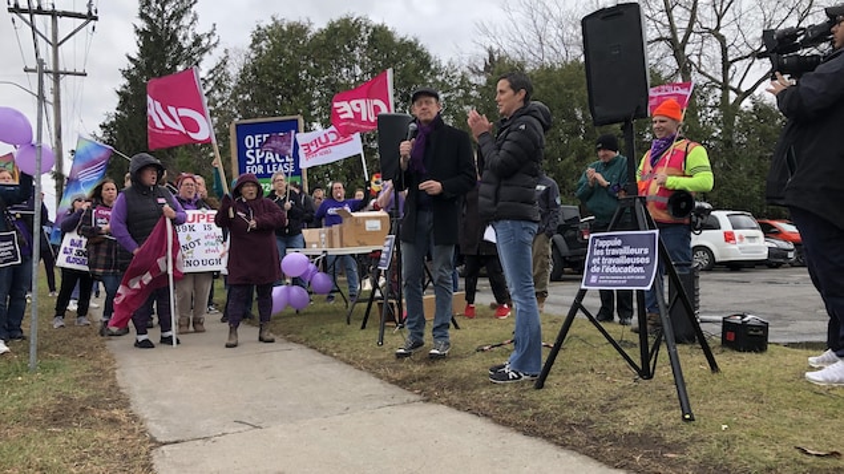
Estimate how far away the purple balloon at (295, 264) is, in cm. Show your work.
Opposite edges: (280, 263), (310, 263)
Real size ≈ 33.9 cm
Size in the image = 310 - 280 = 30 px
Focal length ≈ 670 px
Depth = focal length * real size / size in the image = 670 * 33.9 / 30 = 757.1 cm
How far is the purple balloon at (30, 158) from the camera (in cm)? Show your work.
Opposite edges: (14, 158), (54, 158)
Real size ≈ 35.6 cm
Size in the image = 54 - 14 = 40 px
Depth = focal length * real size / size in the image = 670 * 35.6 / 40 = 596.3 cm
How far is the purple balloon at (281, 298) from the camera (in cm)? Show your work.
Opposite edges: (278, 285), (278, 313)
Real size ≈ 33.1 cm
Size in the image = 313 - 285 = 28 px
Depth = focal length * real size / size in the image = 670 * 33.1 / 28 = 792.0 cm
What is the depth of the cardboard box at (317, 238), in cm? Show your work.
Opposite edges: (304, 238), (329, 238)
Real size ≈ 31.1 cm
Size in the image = 329 - 304 = 25 px
Depth = focal length * real size / size in the image = 670 * 31.1 / 25 = 833.5 cm
